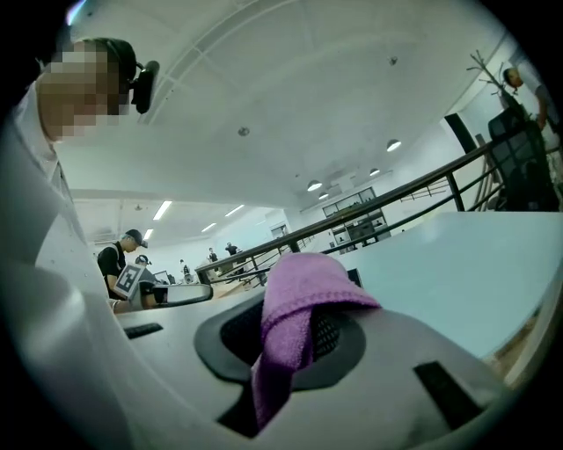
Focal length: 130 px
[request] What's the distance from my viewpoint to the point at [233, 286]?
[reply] Its depth is about 113.1 centimetres.
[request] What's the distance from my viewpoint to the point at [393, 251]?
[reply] Its depth is about 52.1 centimetres.
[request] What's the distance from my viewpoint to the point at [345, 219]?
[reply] Its depth is about 90.4 centimetres.
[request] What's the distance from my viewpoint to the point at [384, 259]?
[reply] Its depth is about 49.9 centimetres.
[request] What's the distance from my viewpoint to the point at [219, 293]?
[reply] Its depth is about 101.6 centimetres.
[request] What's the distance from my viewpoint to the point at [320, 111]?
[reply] Its depth is about 255.4 centimetres.
